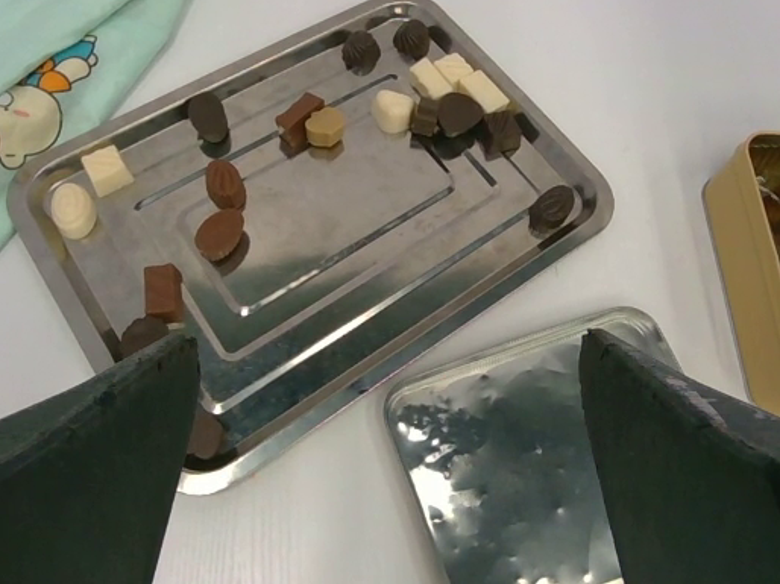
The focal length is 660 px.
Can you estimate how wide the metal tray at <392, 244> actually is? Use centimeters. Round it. 35 centimeters
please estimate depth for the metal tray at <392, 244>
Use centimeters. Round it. 44 centimeters
